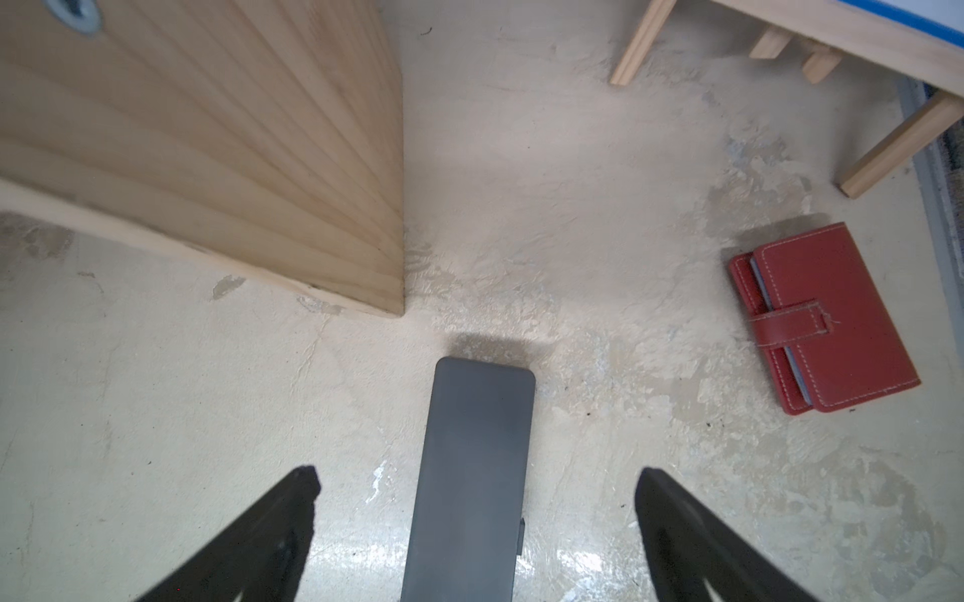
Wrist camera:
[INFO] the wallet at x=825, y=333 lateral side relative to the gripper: right
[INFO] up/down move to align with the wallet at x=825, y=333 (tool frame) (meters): down by 0.029
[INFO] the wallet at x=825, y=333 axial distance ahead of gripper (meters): 0.125
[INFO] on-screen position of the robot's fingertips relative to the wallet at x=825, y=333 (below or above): below
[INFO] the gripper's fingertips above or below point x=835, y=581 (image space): above
